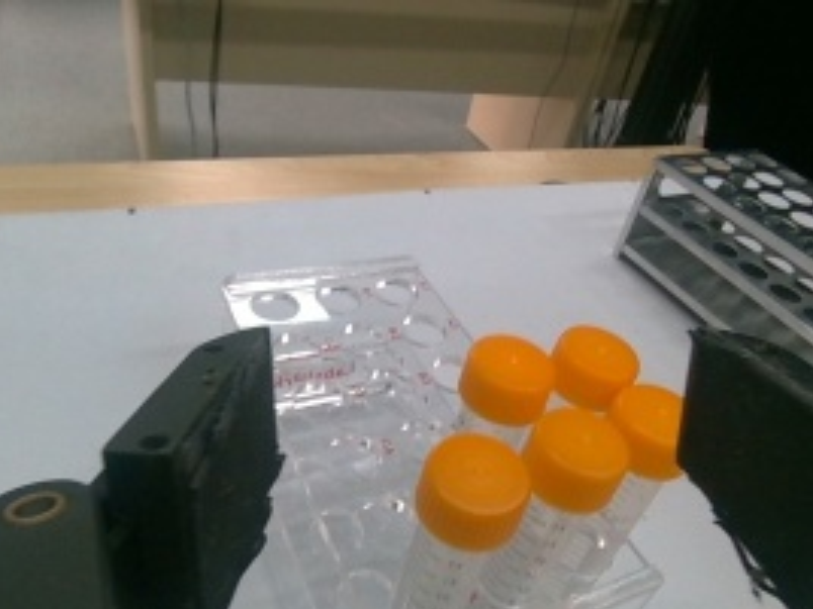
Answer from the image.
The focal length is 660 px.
Prompt: Which side of centre, left or right, is the only one the orange-capped tube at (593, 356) is absent from?
Response: left

Prompt: Which of the orange cap at (471, 489) or the orange-capped tube does not have the other one to its left, from the camera's view?
Response: the orange cap

